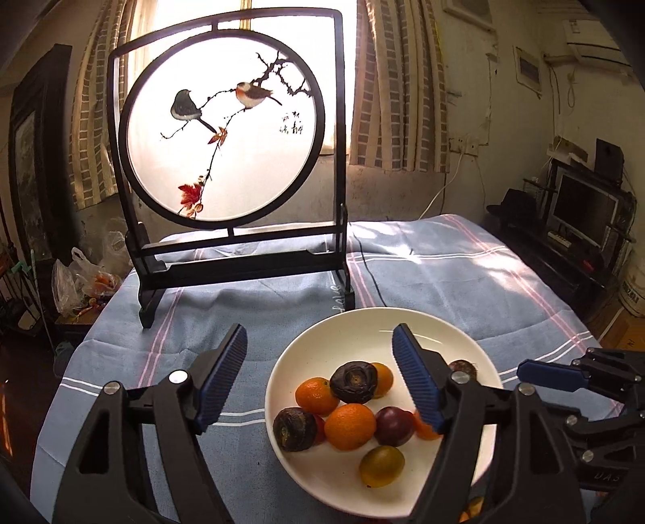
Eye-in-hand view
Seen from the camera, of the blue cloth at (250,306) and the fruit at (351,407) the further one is the blue cloth.
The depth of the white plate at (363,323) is 31cm.
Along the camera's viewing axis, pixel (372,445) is 19cm out.
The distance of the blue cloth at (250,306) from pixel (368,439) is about 27cm.
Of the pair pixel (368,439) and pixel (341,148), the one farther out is pixel (341,148).
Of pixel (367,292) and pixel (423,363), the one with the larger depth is pixel (367,292).
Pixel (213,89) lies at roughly 25cm from the camera.
